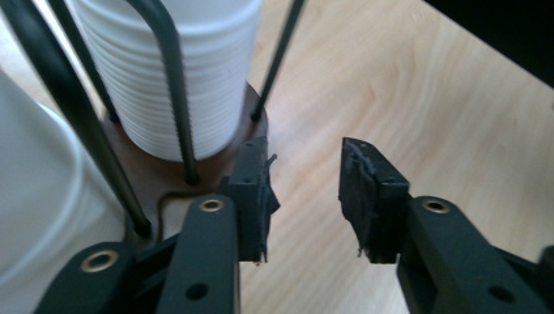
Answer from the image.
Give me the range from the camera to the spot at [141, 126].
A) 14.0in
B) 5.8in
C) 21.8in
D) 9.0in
B) 5.8in
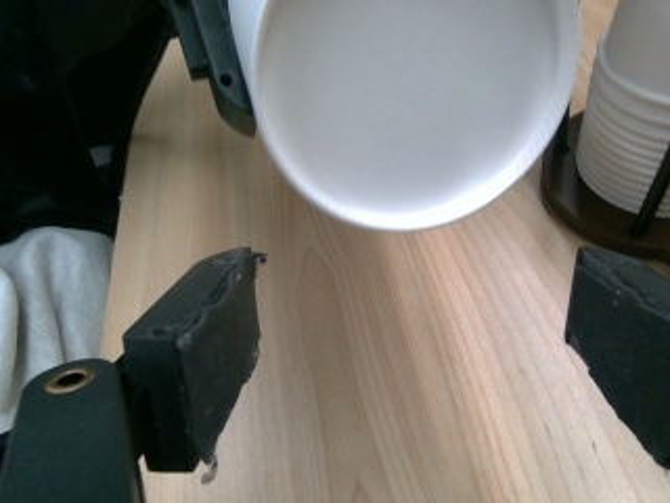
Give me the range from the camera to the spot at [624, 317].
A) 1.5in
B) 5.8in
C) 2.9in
C) 2.9in
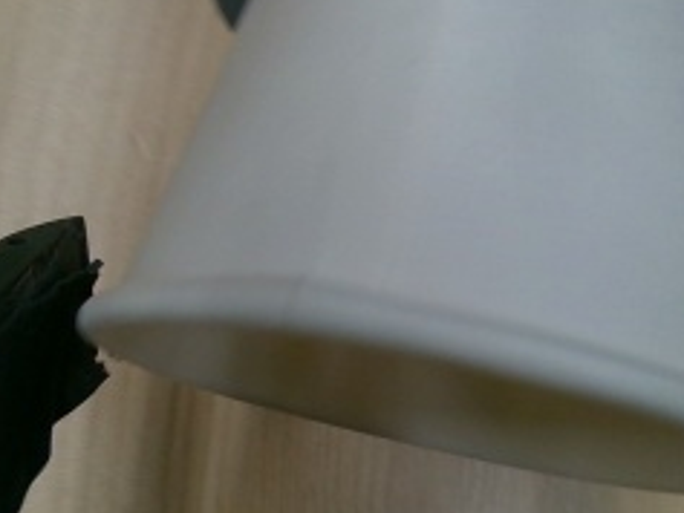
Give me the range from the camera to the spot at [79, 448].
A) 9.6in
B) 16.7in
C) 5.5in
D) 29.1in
C) 5.5in
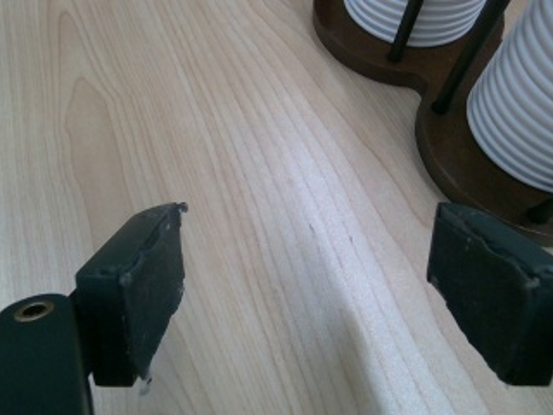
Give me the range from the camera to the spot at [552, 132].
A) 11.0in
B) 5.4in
B) 5.4in
